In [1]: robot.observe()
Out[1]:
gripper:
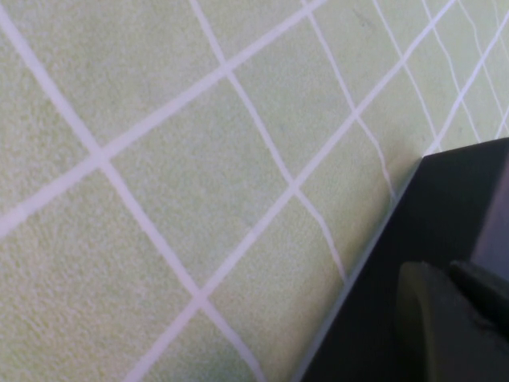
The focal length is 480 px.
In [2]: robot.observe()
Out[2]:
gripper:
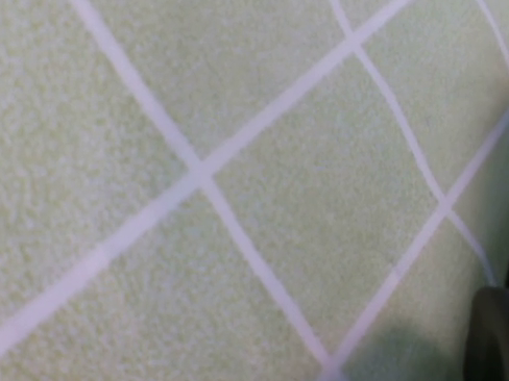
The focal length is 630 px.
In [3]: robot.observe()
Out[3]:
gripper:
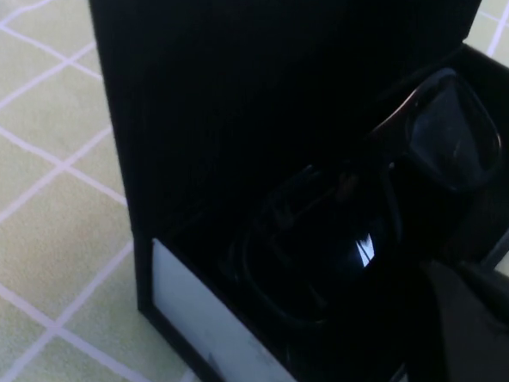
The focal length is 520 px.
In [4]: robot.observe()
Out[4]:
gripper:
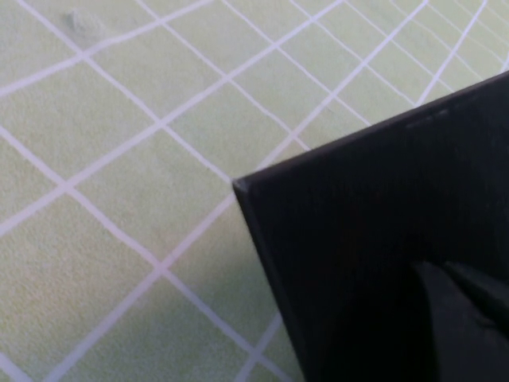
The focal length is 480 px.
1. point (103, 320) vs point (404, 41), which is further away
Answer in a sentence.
Point (404, 41) is deeper.
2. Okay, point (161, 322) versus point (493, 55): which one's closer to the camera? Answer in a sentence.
Point (161, 322) sits closer.
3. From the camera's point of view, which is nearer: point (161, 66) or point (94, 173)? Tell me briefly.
Looks like point (94, 173).
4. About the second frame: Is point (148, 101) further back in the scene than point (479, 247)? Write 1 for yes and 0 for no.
0
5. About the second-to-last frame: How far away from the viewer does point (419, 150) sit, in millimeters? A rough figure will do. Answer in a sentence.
Its depth is about 146 mm.
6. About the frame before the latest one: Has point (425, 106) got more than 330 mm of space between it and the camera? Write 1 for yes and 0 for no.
0
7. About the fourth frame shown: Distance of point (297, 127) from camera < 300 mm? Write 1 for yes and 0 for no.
1
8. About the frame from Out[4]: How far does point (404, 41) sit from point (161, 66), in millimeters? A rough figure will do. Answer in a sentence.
They're about 188 mm apart.
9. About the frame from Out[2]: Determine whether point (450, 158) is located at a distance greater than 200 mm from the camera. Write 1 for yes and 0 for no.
0
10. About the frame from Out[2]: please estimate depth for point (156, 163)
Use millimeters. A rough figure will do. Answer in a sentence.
That's 90 mm.
